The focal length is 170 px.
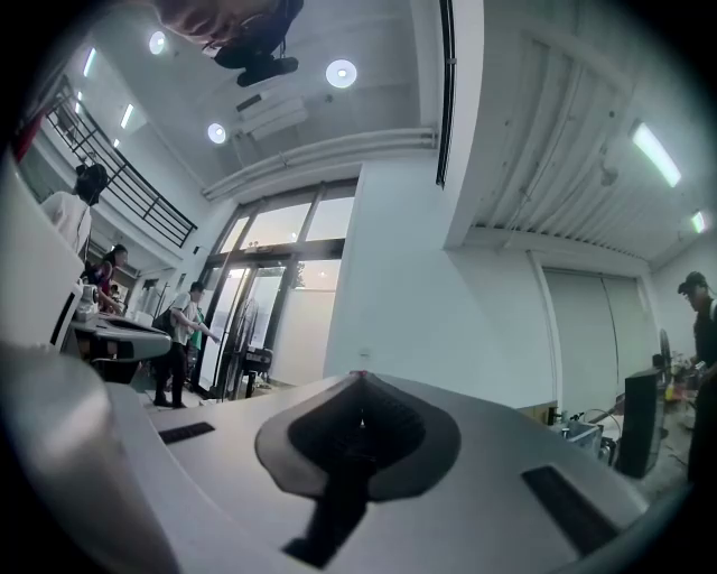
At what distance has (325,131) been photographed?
334.1cm

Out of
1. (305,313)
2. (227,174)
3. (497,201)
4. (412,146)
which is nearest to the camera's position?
(497,201)

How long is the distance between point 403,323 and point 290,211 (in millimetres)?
3568

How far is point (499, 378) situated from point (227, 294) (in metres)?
4.512

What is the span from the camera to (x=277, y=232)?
3.365 metres

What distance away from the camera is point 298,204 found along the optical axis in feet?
11.957

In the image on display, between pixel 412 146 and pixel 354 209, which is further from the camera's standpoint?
pixel 412 146

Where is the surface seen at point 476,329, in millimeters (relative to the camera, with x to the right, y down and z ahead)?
(1193, 432, 1496)

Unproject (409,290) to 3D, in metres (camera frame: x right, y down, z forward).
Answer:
(0.546, 0.045, 1.823)

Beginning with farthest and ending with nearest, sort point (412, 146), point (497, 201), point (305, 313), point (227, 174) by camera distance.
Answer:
point (227, 174) → point (412, 146) → point (305, 313) → point (497, 201)

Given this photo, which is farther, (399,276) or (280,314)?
(280,314)

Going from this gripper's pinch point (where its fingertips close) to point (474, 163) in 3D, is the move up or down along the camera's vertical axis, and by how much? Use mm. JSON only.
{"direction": "up", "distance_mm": 992}

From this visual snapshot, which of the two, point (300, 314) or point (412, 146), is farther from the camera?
point (412, 146)

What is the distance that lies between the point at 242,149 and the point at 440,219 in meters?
5.681

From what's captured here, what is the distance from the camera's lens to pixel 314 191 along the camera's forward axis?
3771mm

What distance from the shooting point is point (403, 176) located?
270.7cm

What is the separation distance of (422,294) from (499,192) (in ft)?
4.733

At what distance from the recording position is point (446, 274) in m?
1.806

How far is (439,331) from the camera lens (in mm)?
1580

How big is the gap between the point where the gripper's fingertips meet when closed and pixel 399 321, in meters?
1.686

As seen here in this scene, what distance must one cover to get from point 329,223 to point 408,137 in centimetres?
260.4

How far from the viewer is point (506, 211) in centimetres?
155.2

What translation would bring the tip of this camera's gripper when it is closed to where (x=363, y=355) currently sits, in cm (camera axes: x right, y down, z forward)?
(4.0, 65.6, 154.5)

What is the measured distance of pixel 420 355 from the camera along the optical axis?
152.7 cm

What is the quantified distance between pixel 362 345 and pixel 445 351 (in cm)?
83.7

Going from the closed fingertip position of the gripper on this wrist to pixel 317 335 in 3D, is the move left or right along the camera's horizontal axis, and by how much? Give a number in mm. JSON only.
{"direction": "left", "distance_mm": 582}

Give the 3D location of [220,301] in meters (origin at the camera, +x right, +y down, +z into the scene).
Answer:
(-2.982, 0.300, 2.962)
